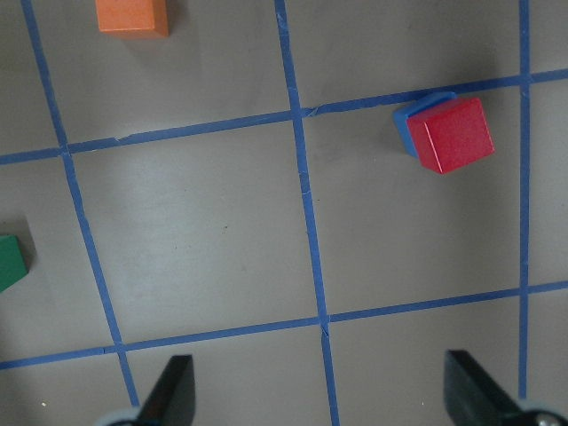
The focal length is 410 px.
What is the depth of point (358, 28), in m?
0.411
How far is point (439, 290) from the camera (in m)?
0.485
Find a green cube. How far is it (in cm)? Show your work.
Position in the image: (12, 266)
Edges: (13, 235), (13, 283)
Size in the image = 283 - 235 = 48 px
Real size ≈ 5.2 cm
Depth = focal length × real size / size in the image = 410 × 5.2 / 48 = 44.4 cm
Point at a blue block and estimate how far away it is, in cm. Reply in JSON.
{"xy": [438, 98], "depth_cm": 38.6}
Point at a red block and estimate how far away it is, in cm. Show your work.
Position in the image: (450, 132)
Edges: (415, 148), (486, 123)
Size in the image = √((486 - 415)² + (148 - 123)²) = 75 px
Real size ≈ 6.2 cm
Depth = focal length × real size / size in the image = 410 × 6.2 / 75 = 33.9 cm
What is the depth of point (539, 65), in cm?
42.2
